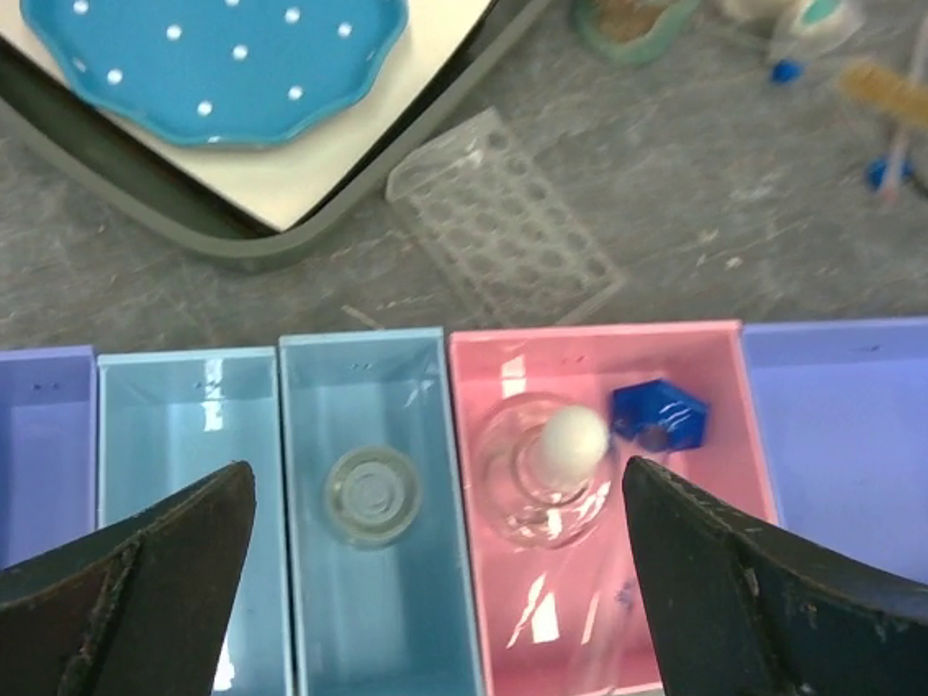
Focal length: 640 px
For a robot that picked up the purple bin at pixel 2,418, which way would it carry it to reach the white cap at pixel 573,441, left or right in the frame?
right
Looking at this image, if the gripper moves 11 centimetres forward, will the fingertips stop short of the light-blue bin at pixel 383,613? Write 1 for yes and 0 for no.
0
To get to the light-blue bin at pixel 383,613, must the purple bin at pixel 2,418 move right or left in the picture?
right
